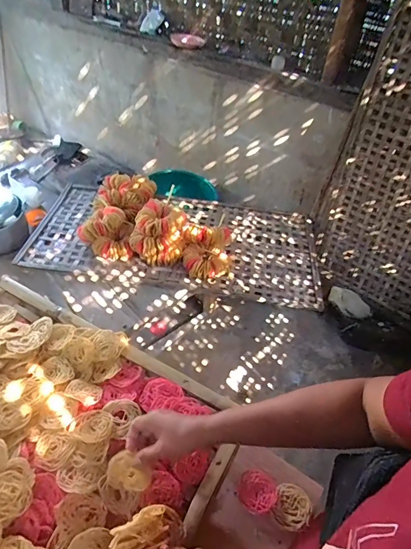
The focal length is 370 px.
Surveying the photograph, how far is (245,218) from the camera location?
176.2cm

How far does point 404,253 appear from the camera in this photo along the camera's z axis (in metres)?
1.54

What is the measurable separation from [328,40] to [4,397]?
69.83 inches

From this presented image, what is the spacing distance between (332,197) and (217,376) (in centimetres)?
93.4

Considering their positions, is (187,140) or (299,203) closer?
(299,203)

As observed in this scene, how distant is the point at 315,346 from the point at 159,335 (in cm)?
71.2

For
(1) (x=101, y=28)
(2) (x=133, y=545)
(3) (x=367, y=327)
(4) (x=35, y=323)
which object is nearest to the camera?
(2) (x=133, y=545)

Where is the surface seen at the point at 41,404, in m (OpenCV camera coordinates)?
(-0.277, 0.219, 0.631)

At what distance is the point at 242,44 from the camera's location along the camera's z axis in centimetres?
179.9

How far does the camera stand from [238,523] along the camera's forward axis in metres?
0.57

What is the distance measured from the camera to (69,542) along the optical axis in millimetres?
500

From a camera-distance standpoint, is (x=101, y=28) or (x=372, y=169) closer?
(x=372, y=169)

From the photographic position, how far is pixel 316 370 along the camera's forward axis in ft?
5.22

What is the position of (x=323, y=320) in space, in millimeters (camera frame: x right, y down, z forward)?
(556, 218, 1729)

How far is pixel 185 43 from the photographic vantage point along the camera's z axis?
6.194 feet

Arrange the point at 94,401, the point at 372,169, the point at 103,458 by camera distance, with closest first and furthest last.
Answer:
1. the point at 103,458
2. the point at 94,401
3. the point at 372,169

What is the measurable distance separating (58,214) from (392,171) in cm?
145.3

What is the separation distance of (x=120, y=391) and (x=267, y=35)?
171.4 cm

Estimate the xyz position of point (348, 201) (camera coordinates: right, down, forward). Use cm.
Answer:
(61.5, -31.1, 157.6)

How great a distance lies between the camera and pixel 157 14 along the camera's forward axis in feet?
6.32

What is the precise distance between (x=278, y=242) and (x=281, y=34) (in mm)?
924

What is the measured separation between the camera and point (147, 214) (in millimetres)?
1481
